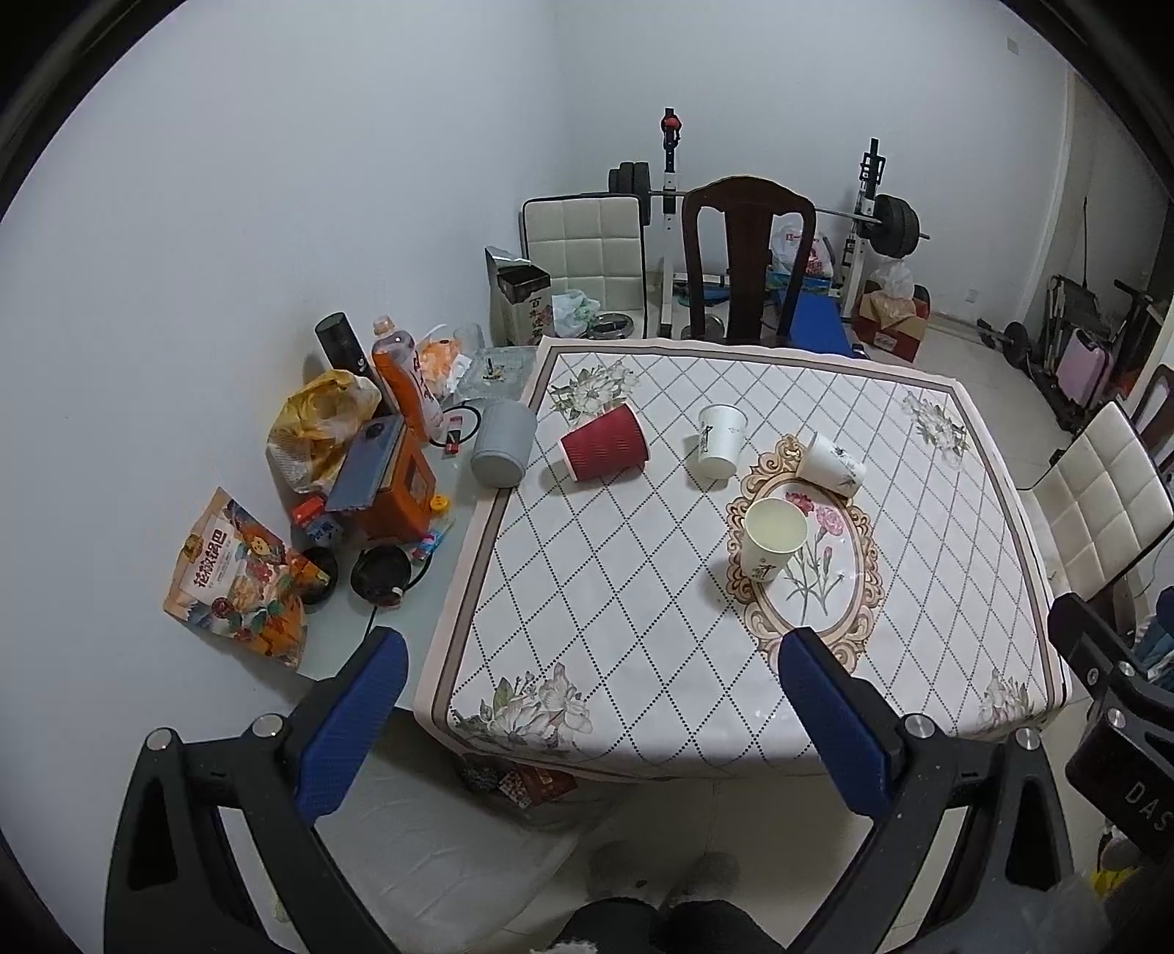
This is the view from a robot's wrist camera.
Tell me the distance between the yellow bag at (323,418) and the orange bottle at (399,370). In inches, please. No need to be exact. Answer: roughly 5 inches
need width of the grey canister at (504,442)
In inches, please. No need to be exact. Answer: roughly 3 inches
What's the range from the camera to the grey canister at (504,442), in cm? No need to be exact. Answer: roughly 61 centimeters
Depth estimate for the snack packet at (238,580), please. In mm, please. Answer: roughly 419 millimeters
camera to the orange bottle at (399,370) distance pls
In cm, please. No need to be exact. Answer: roughly 61 centimeters
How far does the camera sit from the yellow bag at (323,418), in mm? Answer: roughly 549 millimeters
